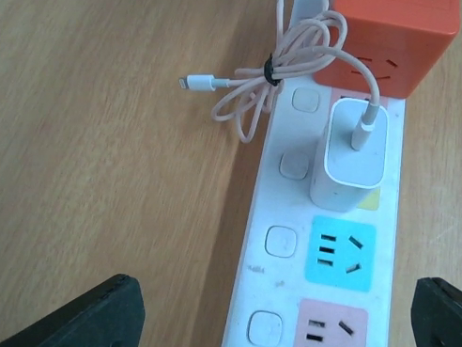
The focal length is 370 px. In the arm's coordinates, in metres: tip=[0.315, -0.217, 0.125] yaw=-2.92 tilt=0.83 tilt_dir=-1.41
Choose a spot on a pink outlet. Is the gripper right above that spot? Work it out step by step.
Pink outlet: at (331, 341)
Spot straight below the gripper: (268, 304)
Gap right in the picture ≈ 0.029 m
Gap up in the picture ≈ -0.016 m
Picture right, in the arm's axes = (cos(yaw), sin(yaw)) = (cos(-2.92), sin(-2.92)) = (-0.976, -0.220)
Picture up, in the arm's axes = (-sin(yaw), cos(yaw)) = (0.220, -0.976)
Move = gap right × picture right + gap up × picture up = 0.029 × (-0.976, -0.220) + (-0.016) × (0.220, -0.976) = (-0.032, 0.009) m
New position = tip + move = (0.315, -0.217) + (-0.032, 0.009) = (0.283, -0.208) m
Distance to move = √((-0.032)² + 0.009²) = 0.033 m
Lined up (within 0.02 m)? 0.033 ≥ 0.02, so no
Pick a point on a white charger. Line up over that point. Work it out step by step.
White charger: at (349, 165)
Spot straight below the gripper: (268, 304)
Gap right in the picture ≈ 0.032 m
Gap up in the picture ≈ 0.055 m
Picture right, in the arm's axes = (cos(yaw), sin(yaw)) = (cos(-2.92), sin(-2.92)) = (-0.976, -0.220)
Picture up, in the arm's axes = (-sin(yaw), cos(yaw)) = (0.220, -0.976)
Move = gap right × picture right + gap up × picture up = 0.032 × (-0.976, -0.220) + 0.055 × (0.220, -0.976) = (-0.019, -0.061) m
New position = tip + move = (0.315, -0.217) + (-0.019, -0.061) = (0.296, -0.278) m
Distance to move = √((-0.019)² + (-0.061)²) = 0.064 m
Lined up before the move (within 0.02 m)? 0.064 ≥ 0.02, so no
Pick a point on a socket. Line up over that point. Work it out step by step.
Socket: at (284, 321)
Spot straight below the gripper: (268, 304)
Gap right in the picture ≈ 0.007 m
Gap up in the picture ≈ -0.008 m
Picture right, in the arm's axes = (cos(yaw), sin(yaw)) = (cos(-2.92), sin(-2.92)) = (-0.976, -0.220)
Picture up, in the arm's axes = (-sin(yaw), cos(yaw)) = (0.220, -0.976)
Move = gap right × picture right + gap up × picture up = 0.007 × (-0.976, -0.220) + (-0.008) × (0.220, -0.976) = (-0.009, 0.006) m
New position = tip + move = (0.315, -0.217) + (-0.009, 0.006) = (0.306, -0.211) m
Distance to move = √((-0.009)² + 0.006²) = 0.011 m
Lined up before the move (within 0.02 m)? 0.011 < 0.02, so yes
